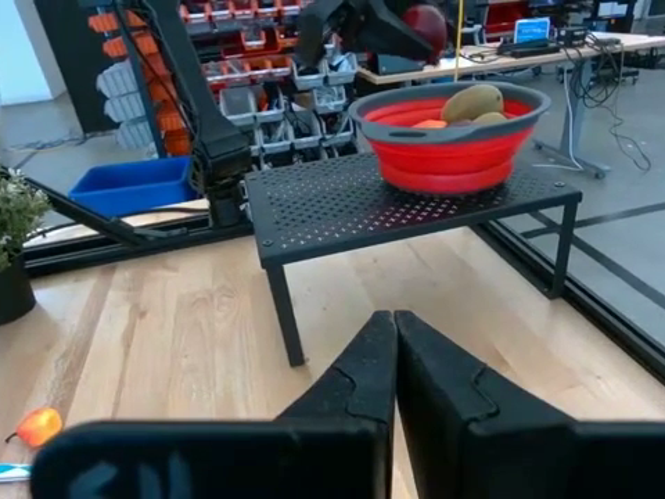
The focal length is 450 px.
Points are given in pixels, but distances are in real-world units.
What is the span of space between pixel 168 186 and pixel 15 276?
5.716 ft

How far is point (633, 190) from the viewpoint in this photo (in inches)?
101.79

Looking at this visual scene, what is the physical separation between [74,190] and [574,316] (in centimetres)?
233.8

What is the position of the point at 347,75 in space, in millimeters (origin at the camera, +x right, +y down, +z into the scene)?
(75, -871, 2235)

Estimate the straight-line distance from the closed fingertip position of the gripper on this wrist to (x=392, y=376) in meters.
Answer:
0.038

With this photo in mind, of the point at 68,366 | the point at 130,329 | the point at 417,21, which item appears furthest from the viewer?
the point at 130,329

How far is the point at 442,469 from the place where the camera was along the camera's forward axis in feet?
0.216

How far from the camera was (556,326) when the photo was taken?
0.466m

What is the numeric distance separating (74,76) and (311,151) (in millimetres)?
3245

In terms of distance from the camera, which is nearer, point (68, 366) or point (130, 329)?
point (68, 366)

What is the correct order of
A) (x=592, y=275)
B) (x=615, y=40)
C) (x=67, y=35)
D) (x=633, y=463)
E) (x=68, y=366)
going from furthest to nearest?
(x=67, y=35) → (x=615, y=40) → (x=592, y=275) → (x=68, y=366) → (x=633, y=463)

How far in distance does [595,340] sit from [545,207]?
0.147 m

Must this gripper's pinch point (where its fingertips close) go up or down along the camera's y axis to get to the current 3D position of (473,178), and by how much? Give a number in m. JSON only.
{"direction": "up", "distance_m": 0.087}

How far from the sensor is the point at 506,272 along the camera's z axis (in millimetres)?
562

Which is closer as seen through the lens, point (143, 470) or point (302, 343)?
point (143, 470)

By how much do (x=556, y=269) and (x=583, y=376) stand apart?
125 millimetres

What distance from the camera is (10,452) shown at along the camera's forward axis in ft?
1.324

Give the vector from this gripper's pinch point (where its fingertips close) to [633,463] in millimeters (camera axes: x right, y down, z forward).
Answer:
(9, -2, -75)

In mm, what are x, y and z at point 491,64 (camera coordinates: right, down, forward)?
(812, -945, 2247)

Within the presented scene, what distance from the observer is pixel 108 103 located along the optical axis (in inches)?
102.91

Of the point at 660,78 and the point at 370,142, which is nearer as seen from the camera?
the point at 370,142

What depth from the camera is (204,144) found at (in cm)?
63.5

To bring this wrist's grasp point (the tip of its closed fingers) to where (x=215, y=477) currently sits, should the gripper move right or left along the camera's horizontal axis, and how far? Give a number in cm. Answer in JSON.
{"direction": "left", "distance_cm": 2.4}

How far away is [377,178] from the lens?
0.511 m

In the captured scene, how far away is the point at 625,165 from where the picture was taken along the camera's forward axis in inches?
114.68

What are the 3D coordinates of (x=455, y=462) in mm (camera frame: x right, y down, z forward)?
(17, 29, 61)

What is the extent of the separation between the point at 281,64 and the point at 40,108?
401.3 centimetres
